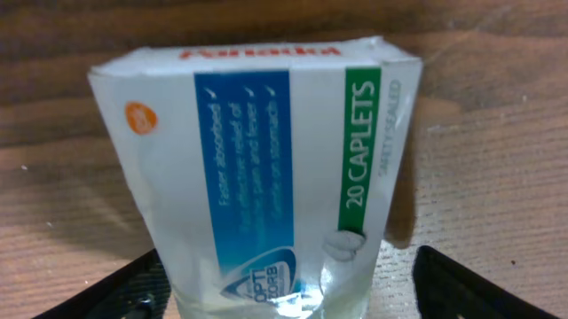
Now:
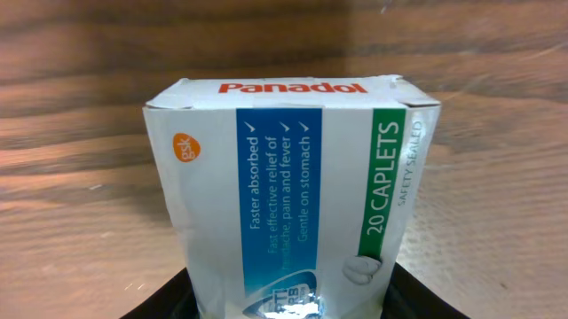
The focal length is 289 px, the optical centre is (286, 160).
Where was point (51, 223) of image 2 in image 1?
out of view
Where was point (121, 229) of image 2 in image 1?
[67, 218]
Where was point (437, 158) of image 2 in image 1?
[443, 118]
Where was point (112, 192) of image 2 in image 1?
[48, 174]
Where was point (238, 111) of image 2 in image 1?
moved
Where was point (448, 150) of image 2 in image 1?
[457, 107]
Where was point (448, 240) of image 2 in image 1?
[454, 215]
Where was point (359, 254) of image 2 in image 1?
moved
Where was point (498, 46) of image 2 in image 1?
out of view
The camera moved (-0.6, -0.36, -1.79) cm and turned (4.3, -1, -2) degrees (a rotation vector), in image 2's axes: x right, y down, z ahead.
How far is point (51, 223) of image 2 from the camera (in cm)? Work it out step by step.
Same point in image 1: out of view, so can't triangulate
Estimated depth ≈ 10.4 cm
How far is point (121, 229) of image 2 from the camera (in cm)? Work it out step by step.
Same point in image 1: (67, 218)
Lens distortion: small
Without the rotation = (67, 218) rotated by (-4.3, 1, 2) degrees = (69, 232)
Disparity in x = 69 - 121 = -52 px
Pixels from centre = 69 - 286 = -217 px
Depth = (focal length × move right - pixels from centre × move ahead) / disparity = (289 × (-0.6) - (-217) × (-1.79)) / (-52) = (-173.4 - 388.43) / (-52) = -561.83 / (-52) = 10.8 cm
